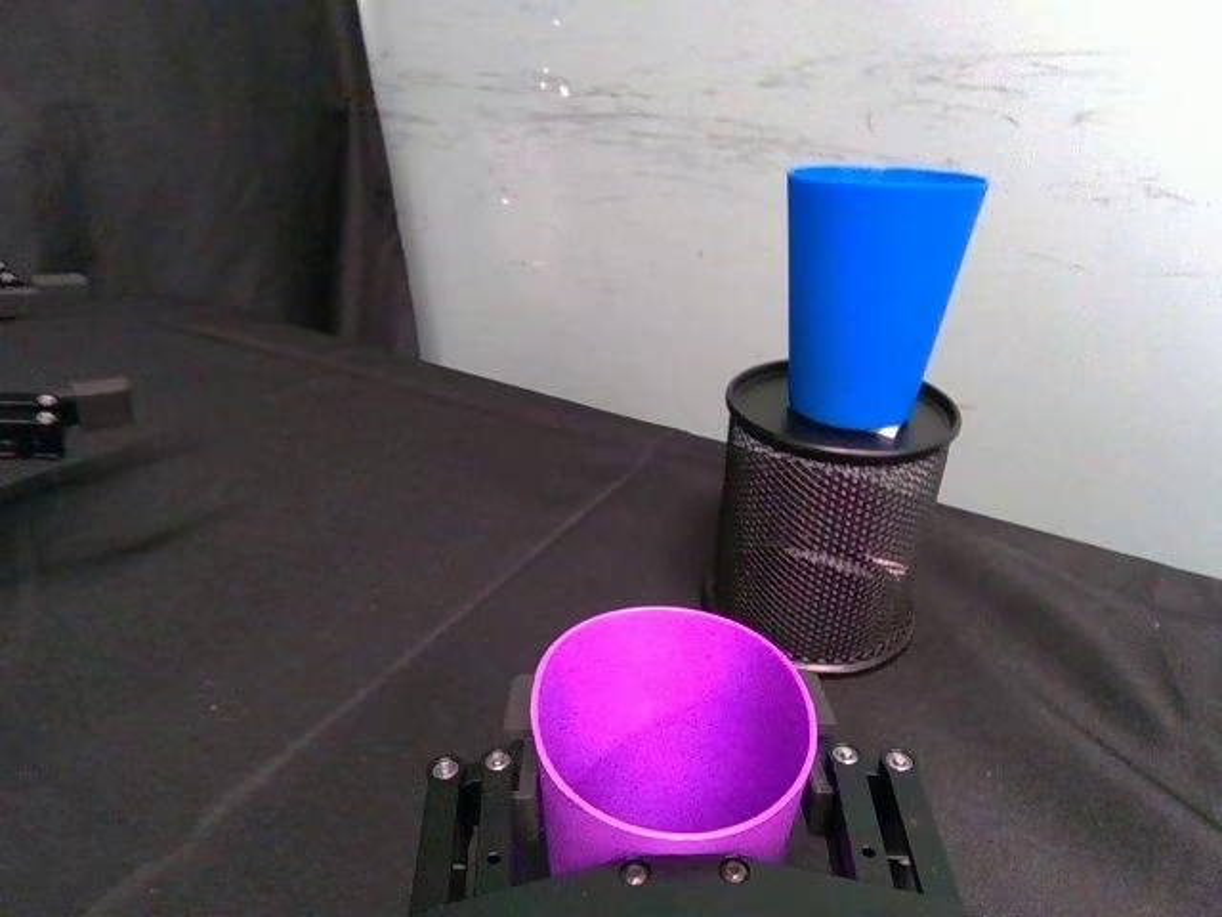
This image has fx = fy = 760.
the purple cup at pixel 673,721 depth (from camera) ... 16.5 cm
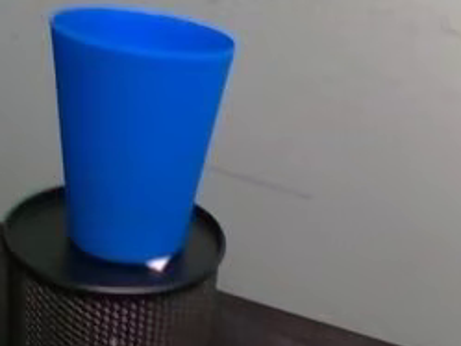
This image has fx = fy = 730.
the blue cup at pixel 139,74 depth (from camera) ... 22.6 cm
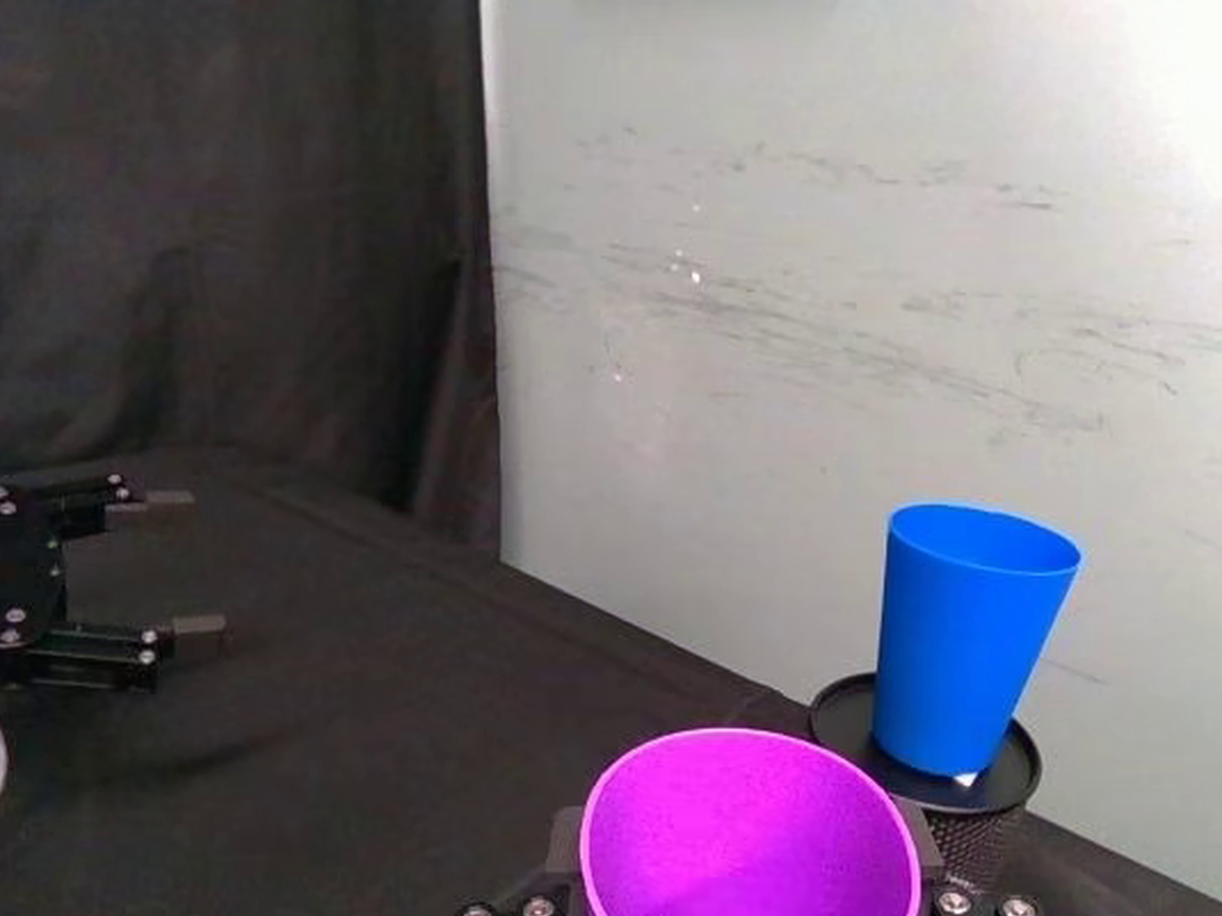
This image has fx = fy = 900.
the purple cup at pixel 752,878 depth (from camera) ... 16.7 cm
